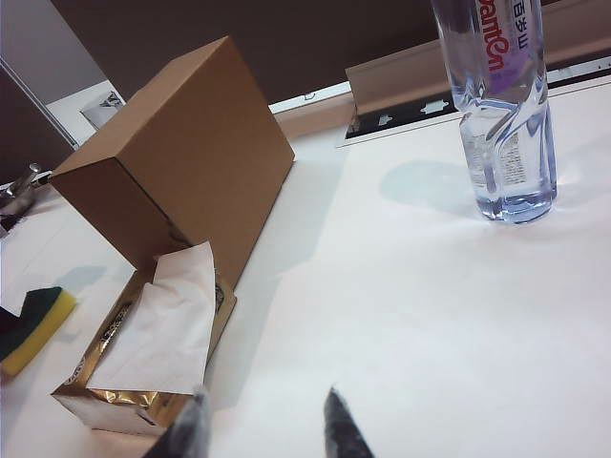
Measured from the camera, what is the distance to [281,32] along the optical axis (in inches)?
24.71

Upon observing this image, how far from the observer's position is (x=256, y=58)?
2.184 feet

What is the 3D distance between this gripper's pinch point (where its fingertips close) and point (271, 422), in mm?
244

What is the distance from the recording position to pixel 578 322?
0.916 ft

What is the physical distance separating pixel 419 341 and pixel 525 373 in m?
0.071

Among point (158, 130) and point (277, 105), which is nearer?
point (158, 130)

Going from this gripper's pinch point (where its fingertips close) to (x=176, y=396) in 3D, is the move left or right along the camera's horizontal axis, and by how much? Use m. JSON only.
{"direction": "left", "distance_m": 0.095}

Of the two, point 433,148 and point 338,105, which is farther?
point 338,105

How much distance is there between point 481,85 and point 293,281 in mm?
233

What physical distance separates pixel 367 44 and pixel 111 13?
1.284 ft

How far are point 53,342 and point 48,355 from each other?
1.9 centimetres

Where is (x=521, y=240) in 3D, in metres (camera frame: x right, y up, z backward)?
(0.166, -0.010, -0.344)

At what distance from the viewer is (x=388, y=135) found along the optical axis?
54.2 centimetres

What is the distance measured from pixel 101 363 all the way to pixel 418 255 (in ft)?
0.895

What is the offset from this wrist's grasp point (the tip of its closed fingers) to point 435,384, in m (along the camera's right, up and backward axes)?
(0.091, -0.066, -0.192)

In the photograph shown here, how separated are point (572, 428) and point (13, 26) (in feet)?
6.137

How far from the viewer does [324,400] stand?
0.312 m

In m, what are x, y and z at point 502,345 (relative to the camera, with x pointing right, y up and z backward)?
(0.126, -0.078, -0.288)

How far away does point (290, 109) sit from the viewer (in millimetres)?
733

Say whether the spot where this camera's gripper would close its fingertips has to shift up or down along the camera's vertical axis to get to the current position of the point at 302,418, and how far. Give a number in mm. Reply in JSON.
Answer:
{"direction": "down", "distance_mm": 98}

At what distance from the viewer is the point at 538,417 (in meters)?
0.249

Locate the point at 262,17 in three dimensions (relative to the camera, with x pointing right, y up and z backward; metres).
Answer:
(-0.069, 0.298, -0.618)

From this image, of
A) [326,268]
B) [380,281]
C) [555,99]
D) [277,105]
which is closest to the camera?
[380,281]

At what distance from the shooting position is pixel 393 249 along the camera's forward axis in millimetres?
394

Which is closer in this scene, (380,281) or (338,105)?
(380,281)

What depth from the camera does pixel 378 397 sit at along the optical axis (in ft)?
0.973

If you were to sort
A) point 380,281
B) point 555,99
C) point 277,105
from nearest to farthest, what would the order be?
point 380,281 < point 555,99 < point 277,105
